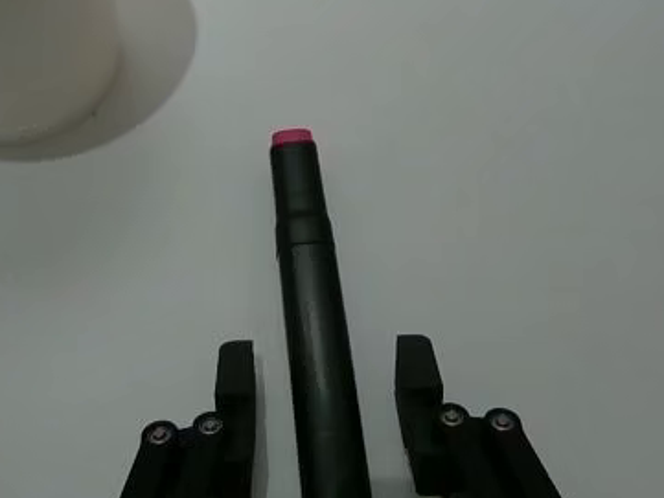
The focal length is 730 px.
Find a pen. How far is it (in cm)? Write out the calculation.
Position in the image: (313, 267)
Endpoints: (286, 326), (344, 320)
Size in pixels = √((344 - 286)² + (326 - 320)²) = 58 px
True size ≈ 1.5 cm
Depth = focal length · true size / size in pixels = 730 · 1.5 / 58 = 18.9 cm
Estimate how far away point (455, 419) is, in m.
0.16
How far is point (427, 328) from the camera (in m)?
0.20
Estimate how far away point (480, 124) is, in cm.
22.9
